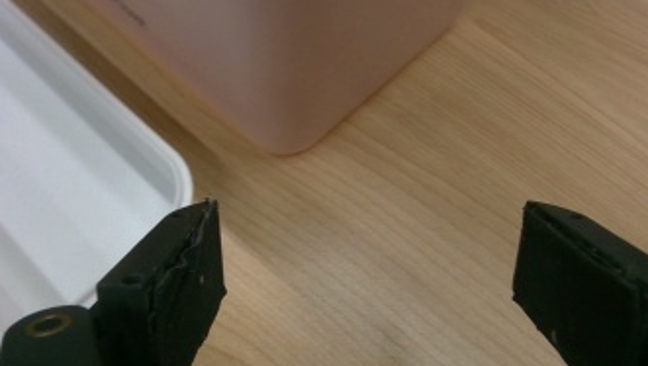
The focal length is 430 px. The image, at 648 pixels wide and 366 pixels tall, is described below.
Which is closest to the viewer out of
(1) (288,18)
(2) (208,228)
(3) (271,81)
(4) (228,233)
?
(2) (208,228)

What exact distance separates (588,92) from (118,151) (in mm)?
237

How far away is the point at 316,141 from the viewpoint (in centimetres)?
19.4

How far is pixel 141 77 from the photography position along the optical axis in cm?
21.4

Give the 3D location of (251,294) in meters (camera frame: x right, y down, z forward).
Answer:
(-0.028, 0.044, 0.166)

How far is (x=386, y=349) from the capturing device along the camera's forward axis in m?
0.159

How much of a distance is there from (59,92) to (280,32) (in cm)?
13.7

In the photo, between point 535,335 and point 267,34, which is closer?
point 267,34

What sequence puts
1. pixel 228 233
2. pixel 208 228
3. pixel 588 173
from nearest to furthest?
1. pixel 208 228
2. pixel 228 233
3. pixel 588 173

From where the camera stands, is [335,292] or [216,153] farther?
[216,153]

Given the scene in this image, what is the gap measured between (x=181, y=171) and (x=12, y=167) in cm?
8.9

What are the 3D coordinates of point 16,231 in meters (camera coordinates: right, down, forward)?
(-0.125, 0.020, 0.174)

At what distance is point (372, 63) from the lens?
0.615 feet

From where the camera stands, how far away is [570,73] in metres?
0.229

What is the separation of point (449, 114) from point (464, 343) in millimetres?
109

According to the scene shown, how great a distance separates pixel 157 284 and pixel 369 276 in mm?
116

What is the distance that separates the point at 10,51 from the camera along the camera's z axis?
0.218 metres

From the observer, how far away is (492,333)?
163 millimetres

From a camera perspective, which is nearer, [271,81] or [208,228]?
[208,228]

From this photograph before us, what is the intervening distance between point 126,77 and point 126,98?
1.4 centimetres

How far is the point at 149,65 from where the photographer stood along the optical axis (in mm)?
218

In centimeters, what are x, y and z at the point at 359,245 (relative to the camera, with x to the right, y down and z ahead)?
(1.5, 2.6, 17.8)

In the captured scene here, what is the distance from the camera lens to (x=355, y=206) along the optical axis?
0.186m
